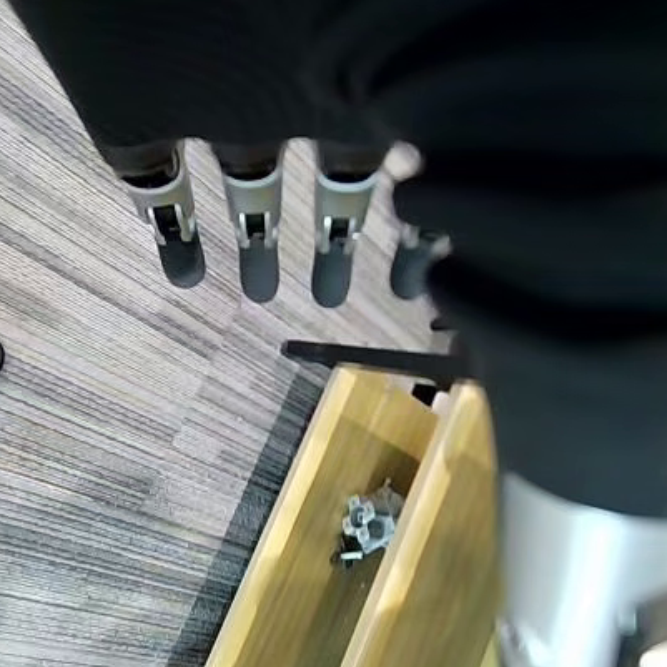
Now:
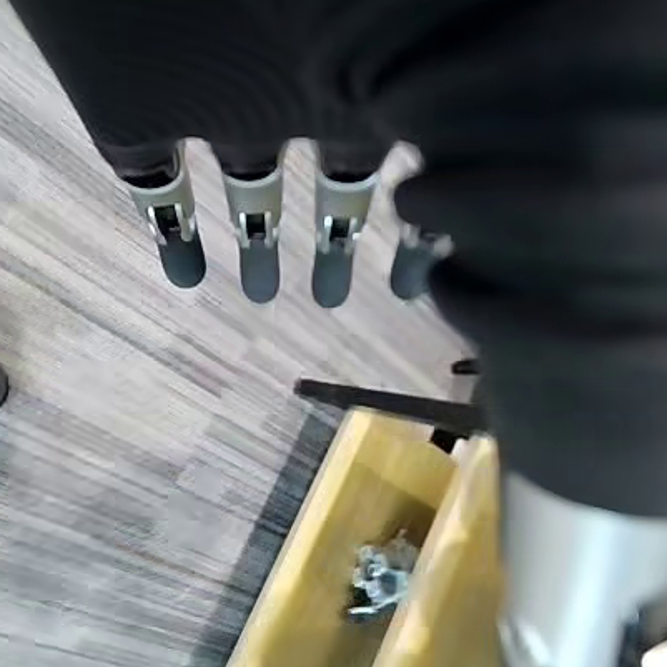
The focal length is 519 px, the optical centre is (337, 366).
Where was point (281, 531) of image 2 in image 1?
[274, 487]
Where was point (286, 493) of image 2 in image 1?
[277, 450]
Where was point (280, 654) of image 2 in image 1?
[279, 599]
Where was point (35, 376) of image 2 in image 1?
[28, 343]
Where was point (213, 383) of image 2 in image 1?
[203, 346]
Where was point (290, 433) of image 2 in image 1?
[279, 393]
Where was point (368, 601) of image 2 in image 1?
[358, 546]
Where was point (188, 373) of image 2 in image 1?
[179, 337]
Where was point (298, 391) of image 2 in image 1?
[286, 352]
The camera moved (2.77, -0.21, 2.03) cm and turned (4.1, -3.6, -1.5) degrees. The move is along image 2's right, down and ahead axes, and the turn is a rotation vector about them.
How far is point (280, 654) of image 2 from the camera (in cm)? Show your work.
Same point in image 1: (279, 599)
Lens distortion: small
Corrected for the turn = (279, 599) rotated by (-4.1, 3.6, 1.5) degrees = (304, 642)
Disparity in x = 304 - 280 = 24 px
Pixels from centre = 304 - 337 = -33 px
Depth = (focal length * move right - pixels from centre * move ahead) / disparity = (519 * 2.77 - (-33) * 2.03) / 24 = (1437.63 - (-66.99)) / 24 = 1504.62 / 24 = 62.7 cm
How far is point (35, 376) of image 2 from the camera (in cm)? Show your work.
Same point in image 1: (28, 343)
Lens distortion: small
Corrected for the turn = (28, 343) rotated by (-4.1, 3.6, 1.5) degrees = (71, 373)
Disparity in x = 71 - 35 = 36 px
Pixels from centre = 71 - 337 = -266 px
Depth = (focal length * move right - pixels from centre * move ahead) / disparity = (519 * 2.77 - (-266) * 2.03) / 36 = (1437.63 - (-539.98)) / 36 = 1977.61 / 36 = 54.9 cm
